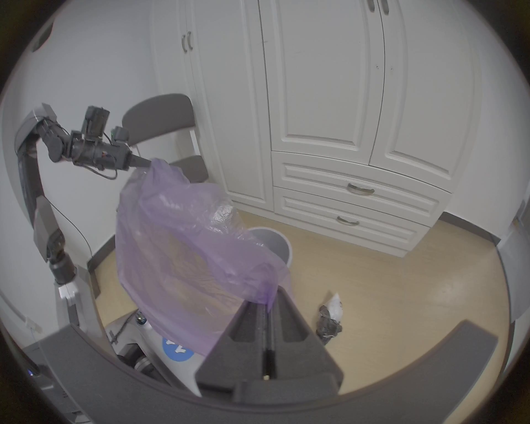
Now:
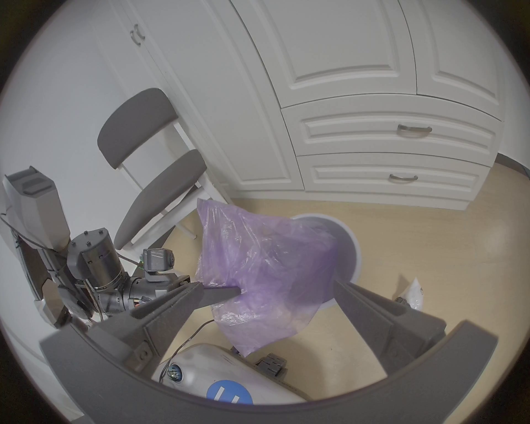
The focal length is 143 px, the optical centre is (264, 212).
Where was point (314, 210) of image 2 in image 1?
[277, 229]
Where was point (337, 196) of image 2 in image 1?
[297, 223]
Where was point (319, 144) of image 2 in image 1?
[291, 183]
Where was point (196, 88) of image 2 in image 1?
[217, 111]
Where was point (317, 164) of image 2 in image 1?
[286, 196]
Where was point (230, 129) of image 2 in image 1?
[232, 151]
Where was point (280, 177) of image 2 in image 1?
[258, 197]
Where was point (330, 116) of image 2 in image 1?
[303, 166]
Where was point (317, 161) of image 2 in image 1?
[287, 194]
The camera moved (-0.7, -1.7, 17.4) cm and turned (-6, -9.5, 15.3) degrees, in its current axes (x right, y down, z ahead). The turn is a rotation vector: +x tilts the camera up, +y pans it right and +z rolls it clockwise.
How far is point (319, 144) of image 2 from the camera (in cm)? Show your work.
In image 1: (291, 183)
Lens distortion: too large to triangulate
Estimated depth ≈ 44.1 cm
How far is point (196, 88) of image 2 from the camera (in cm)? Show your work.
In image 1: (217, 111)
Lens distortion: too large to triangulate
Estimated depth ≈ 39.7 cm
